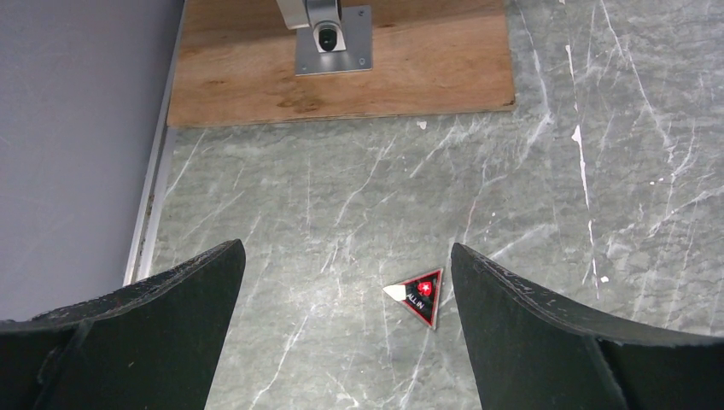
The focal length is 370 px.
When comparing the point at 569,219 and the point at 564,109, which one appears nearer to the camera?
the point at 569,219

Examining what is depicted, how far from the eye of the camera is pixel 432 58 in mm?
458

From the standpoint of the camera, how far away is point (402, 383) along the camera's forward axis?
0.375 metres

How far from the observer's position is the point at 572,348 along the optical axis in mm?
64

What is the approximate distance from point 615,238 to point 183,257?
0.488 meters

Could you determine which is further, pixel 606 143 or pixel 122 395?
pixel 606 143

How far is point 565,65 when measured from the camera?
447 millimetres

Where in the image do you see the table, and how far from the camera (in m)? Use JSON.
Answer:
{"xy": [341, 188], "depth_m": 0.440}

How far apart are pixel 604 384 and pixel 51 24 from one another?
1.740 ft

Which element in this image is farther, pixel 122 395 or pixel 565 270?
pixel 565 270

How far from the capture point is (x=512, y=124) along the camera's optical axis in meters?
0.435

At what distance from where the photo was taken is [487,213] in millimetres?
411

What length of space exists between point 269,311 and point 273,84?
28.3 cm

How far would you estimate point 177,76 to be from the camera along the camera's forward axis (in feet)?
1.631

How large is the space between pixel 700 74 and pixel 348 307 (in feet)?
1.594

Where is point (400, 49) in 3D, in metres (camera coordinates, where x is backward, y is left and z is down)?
(-0.467, -0.051, -0.200)

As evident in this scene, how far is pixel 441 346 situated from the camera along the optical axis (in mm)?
380

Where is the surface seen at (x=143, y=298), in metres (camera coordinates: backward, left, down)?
(-0.086, 0.051, 0.021)
